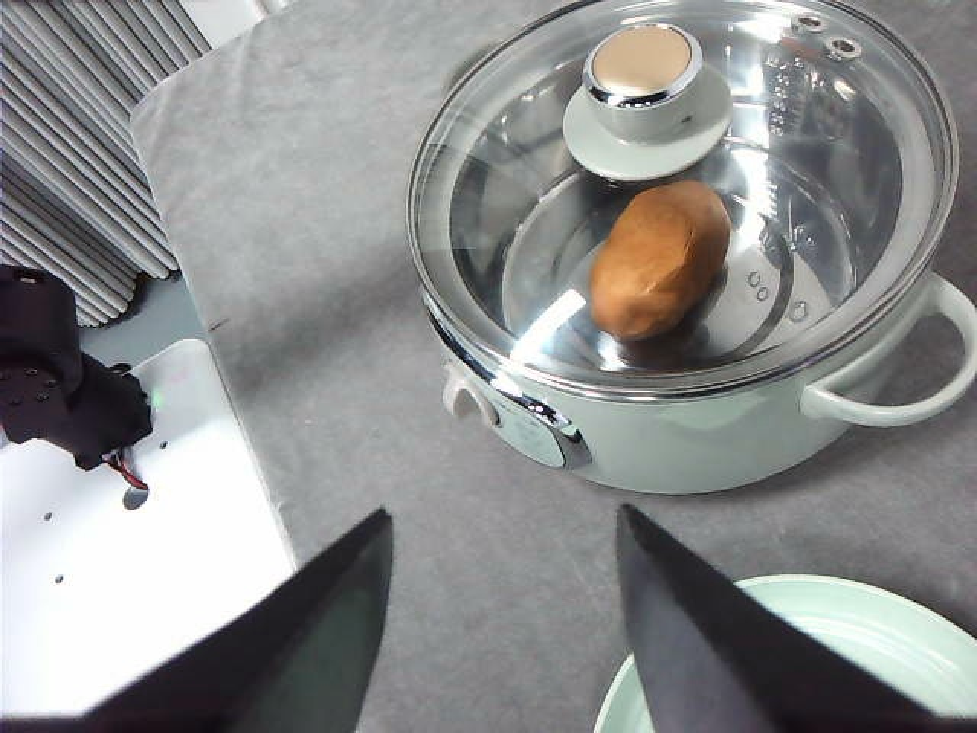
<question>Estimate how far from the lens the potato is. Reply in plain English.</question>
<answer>In camera coordinates, the potato has a depth of 13.2 inches.</answer>
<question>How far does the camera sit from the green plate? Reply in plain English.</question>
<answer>The green plate sits 12.5 inches from the camera.</answer>
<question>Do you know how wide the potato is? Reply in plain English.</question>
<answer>The estimated width of the potato is 2.3 inches.</answer>
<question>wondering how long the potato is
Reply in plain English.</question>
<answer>The real-world length of the potato comes to approximately 3.5 inches.</answer>
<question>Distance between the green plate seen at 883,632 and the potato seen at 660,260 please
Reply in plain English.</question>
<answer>The actual distance between the green plate seen at 883,632 and the potato seen at 660,260 is close to 7.9 inches.</answer>
